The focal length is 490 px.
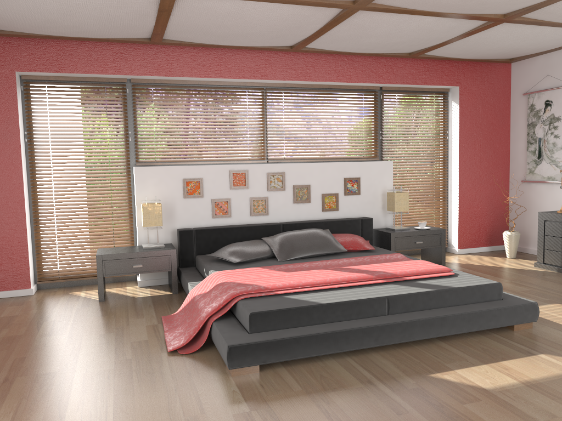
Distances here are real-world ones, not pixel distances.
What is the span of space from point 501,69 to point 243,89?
132 inches

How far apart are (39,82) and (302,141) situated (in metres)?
2.80

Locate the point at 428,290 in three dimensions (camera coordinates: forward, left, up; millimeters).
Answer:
(3267, -989, -536)

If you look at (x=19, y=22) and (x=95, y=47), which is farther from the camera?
(x=95, y=47)

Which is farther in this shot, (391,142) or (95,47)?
(391,142)

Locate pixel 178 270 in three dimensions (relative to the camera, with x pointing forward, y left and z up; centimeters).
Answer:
(483, 102, -60)

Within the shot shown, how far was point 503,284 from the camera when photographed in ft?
15.1

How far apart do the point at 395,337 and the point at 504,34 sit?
3228 millimetres

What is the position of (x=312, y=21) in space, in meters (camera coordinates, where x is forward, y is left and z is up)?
(4.03, -0.26, 1.57)

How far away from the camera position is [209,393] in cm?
252

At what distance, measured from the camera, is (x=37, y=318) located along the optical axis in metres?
3.91

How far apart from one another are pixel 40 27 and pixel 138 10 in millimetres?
910

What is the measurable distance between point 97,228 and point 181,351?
2432 mm

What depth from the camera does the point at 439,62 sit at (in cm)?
590

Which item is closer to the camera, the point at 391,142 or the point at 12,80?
the point at 12,80

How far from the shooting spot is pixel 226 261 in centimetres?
448

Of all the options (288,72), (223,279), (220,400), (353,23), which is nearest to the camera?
(220,400)

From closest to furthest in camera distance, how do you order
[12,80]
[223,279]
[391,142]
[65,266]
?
1. [223,279]
2. [12,80]
3. [65,266]
4. [391,142]

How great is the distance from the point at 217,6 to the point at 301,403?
9.21 feet

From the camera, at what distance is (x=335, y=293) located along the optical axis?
3257 mm

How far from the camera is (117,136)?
4.98m

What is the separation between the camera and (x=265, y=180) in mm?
5214

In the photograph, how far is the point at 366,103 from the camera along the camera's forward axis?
19.2 ft
